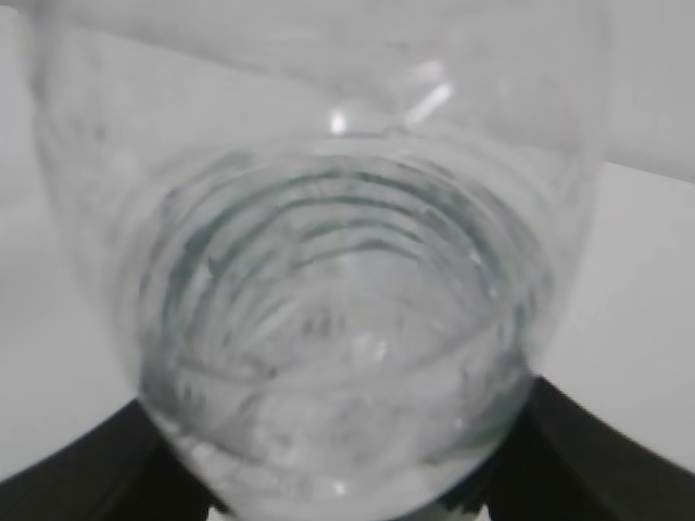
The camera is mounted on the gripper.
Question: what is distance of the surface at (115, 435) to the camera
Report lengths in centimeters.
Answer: Approximately 7.8 cm.

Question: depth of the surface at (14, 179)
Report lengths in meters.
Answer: Estimated at 0.361 m.

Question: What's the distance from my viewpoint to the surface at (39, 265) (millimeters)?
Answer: 296 mm, roughly.

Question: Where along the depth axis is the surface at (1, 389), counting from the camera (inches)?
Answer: 9.2 in or so.

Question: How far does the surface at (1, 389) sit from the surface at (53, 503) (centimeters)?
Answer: Roughly 21.2 cm in a straight line.

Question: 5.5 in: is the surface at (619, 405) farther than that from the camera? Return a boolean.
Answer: True

